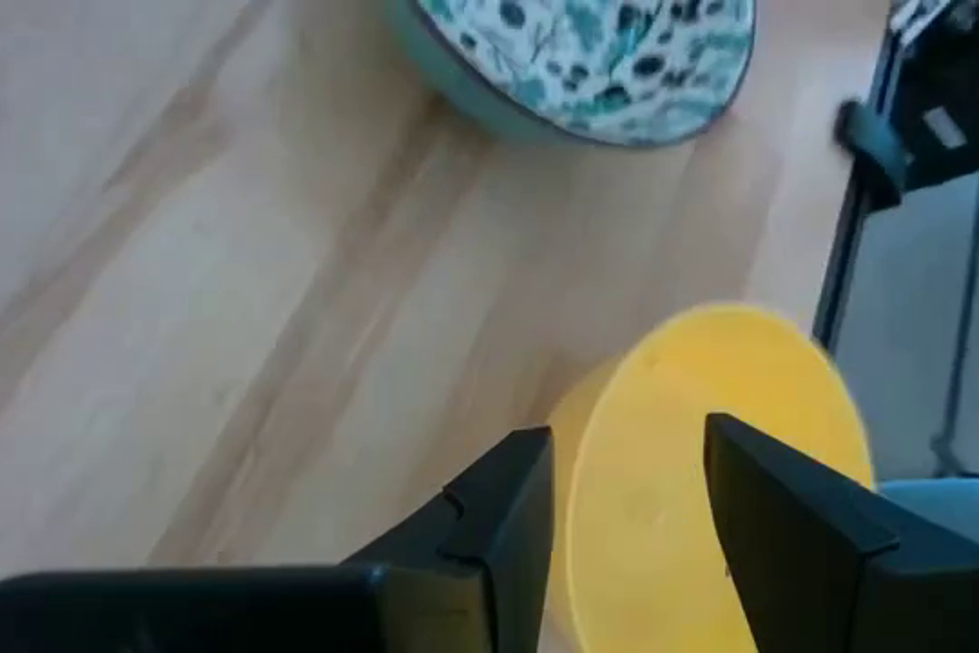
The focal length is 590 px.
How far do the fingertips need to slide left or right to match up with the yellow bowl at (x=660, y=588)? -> right by 0.7 in
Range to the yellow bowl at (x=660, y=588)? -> ~7.3 in
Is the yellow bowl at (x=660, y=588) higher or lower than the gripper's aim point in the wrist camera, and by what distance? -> down by 3.3 in
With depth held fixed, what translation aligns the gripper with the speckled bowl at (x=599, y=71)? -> left by 0.0 in, up by 2.8 in
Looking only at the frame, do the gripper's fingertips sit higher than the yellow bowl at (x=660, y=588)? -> yes
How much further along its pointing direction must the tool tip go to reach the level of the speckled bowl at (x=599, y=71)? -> ~4.4 in
